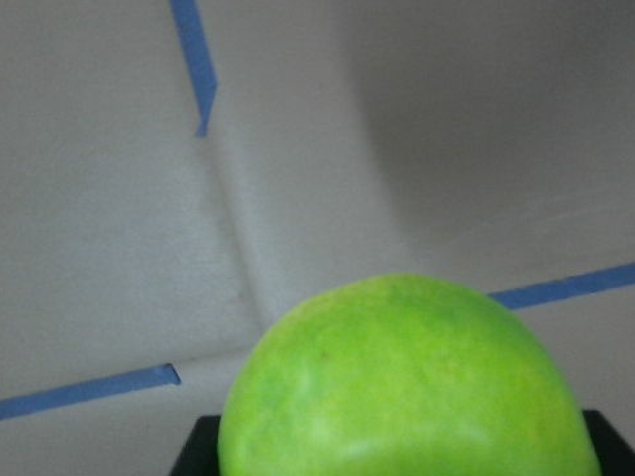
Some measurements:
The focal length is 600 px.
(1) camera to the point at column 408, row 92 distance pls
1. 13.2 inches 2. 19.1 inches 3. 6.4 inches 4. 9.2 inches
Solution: 4
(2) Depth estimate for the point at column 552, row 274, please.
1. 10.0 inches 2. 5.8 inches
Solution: 1
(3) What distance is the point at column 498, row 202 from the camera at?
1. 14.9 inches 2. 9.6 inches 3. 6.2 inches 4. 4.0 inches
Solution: 2
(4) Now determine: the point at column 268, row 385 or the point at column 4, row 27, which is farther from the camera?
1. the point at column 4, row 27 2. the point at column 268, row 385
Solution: 1
